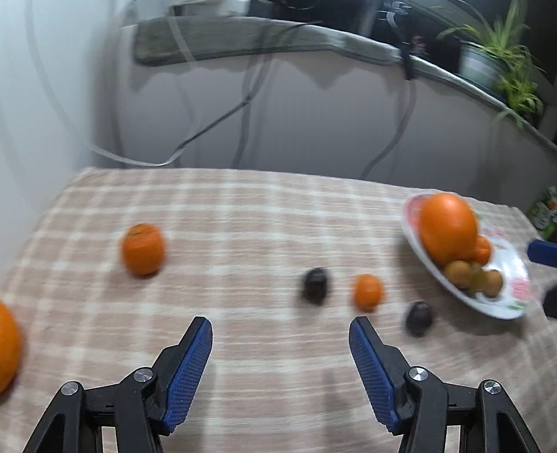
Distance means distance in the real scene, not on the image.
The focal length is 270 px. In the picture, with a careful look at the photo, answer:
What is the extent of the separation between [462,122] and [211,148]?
52.1 cm

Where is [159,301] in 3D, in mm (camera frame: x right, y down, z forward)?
(-86, 52, 175)

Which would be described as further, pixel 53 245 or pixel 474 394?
pixel 53 245

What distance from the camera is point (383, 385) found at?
0.070 m

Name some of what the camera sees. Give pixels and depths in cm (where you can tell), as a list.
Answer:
- shelf (264, 40): 34.3 cm
- potted plant (492, 58)
- white flowered plate (509, 263): 23.1 cm
- table (243, 207): 26.7 cm
- small mandarin (368, 292): 18.7 cm

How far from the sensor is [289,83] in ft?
1.320

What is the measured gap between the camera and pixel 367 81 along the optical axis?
402mm

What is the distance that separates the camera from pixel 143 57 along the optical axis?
12.72 inches

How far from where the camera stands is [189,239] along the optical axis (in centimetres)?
22.6

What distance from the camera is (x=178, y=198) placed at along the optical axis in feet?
0.872

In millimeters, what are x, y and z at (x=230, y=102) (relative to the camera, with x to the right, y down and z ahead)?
(-80, -210, 415)

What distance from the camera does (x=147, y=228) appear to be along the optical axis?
0.188 meters

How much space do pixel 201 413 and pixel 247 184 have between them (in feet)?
0.768

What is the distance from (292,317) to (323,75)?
0.387 meters

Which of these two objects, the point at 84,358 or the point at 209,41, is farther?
the point at 209,41

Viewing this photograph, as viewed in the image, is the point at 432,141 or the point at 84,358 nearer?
the point at 84,358

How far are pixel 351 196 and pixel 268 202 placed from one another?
0.106 meters

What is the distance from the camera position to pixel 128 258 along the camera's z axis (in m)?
0.176
